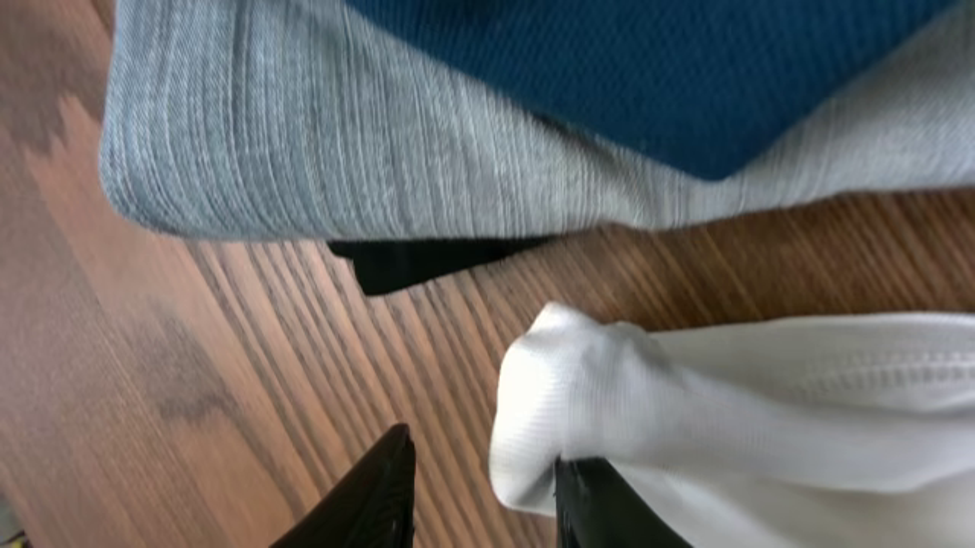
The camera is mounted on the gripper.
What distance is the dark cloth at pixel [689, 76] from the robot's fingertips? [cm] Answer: 7.2 cm
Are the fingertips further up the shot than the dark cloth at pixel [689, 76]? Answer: no
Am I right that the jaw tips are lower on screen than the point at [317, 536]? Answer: no
